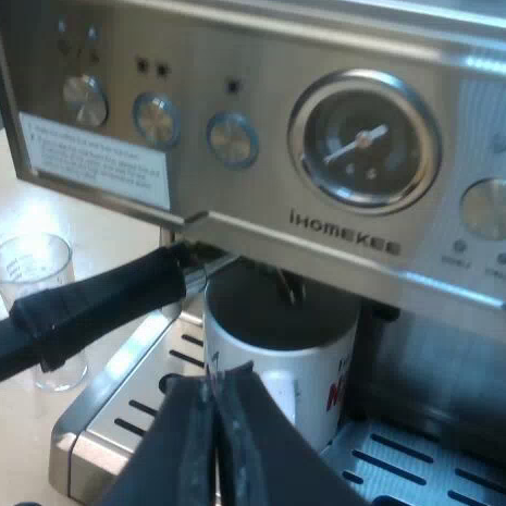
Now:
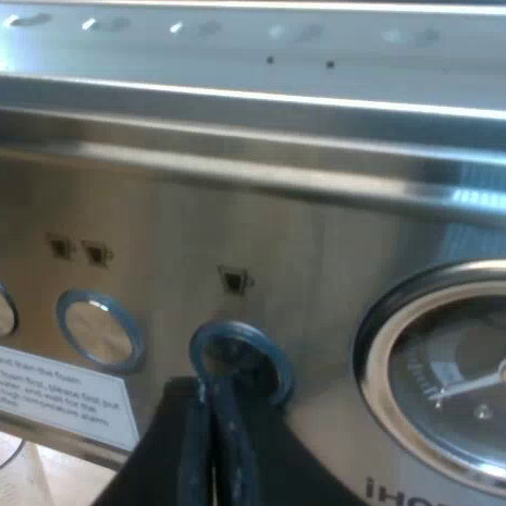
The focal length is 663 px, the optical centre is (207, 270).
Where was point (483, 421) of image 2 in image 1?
[350, 174]
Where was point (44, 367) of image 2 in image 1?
[118, 148]
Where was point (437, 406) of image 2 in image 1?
[327, 164]
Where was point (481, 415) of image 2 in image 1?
[349, 170]
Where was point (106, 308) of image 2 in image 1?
[162, 106]
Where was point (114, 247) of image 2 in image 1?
[172, 66]
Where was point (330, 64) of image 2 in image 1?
out of view
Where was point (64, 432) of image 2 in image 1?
[122, 196]
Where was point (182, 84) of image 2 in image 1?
out of view
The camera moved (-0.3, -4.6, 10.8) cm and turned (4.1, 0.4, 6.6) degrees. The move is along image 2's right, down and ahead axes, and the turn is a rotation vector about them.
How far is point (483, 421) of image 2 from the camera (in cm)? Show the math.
In image 1: (350, 174)
Lens distortion: small
With the camera's turn undone = (350, 174) rotated by (-4.1, -0.4, -6.6) degrees = (335, 207)
Disparity in y = 207 - 421 = -214 px
Pixels from centre = 207 - 270 = -63 px
Depth = (focal length · move down - pixels from centre · move ahead) / disparity = (663 · (-4.6) - (-63) · 10.8) / (-214) = (-3049.8 - (-680.4)) / (-214) = -2369.4 / (-214) = 11.1 cm
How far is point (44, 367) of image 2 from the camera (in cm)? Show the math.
In image 1: (118, 148)
Lens distortion: small
With the camera's turn undone = (118, 148) rotated by (-4.1, -0.4, -6.6) degrees = (104, 207)
Disparity in y = 207 - 367 = -160 px
Pixels from centre = 207 - 270 = -63 px
Depth = (focal length · move down - pixels from centre · move ahead) / disparity = (663 · (-4.6) - (-63) · 10.8) / (-160) = (-3049.8 - (-680.4)) / (-160) = -2369.4 / (-160) = 14.8 cm
